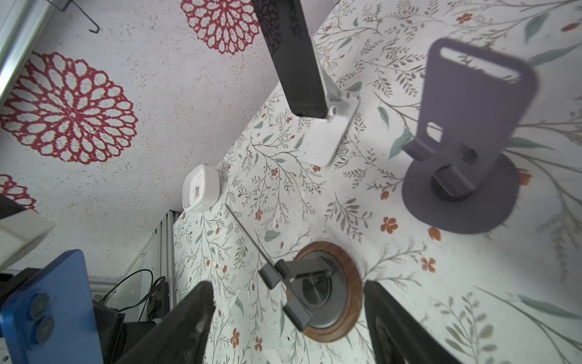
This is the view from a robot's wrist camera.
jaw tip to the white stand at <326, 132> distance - 25.6 centimetres
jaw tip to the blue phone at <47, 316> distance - 19.0 centimetres
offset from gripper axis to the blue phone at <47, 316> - left 17.7 centimetres and down 6.3 centimetres
